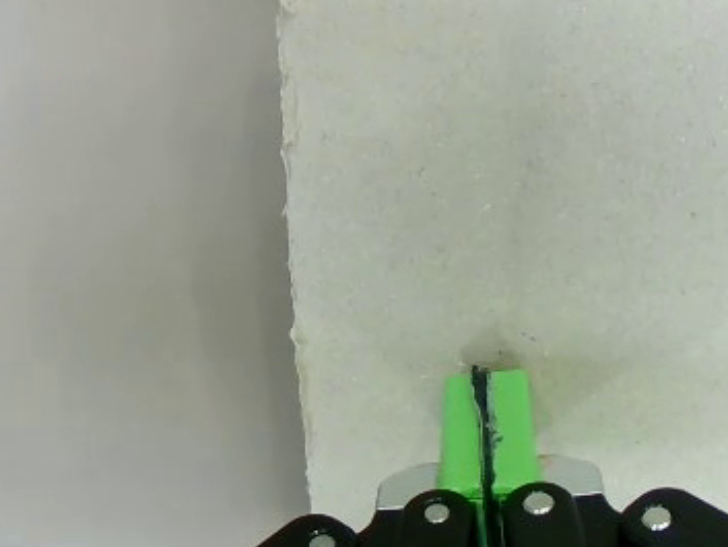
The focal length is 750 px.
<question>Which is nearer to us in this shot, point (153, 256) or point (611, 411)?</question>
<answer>point (611, 411)</answer>
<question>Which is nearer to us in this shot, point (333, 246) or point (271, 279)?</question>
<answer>point (333, 246)</answer>
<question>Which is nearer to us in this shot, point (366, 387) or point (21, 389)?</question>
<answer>point (366, 387)</answer>
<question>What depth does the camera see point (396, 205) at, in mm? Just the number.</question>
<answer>135</answer>
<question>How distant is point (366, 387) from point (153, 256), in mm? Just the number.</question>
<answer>149</answer>
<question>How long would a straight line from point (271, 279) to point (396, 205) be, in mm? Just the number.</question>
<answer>141</answer>
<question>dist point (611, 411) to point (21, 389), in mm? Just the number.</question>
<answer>261</answer>
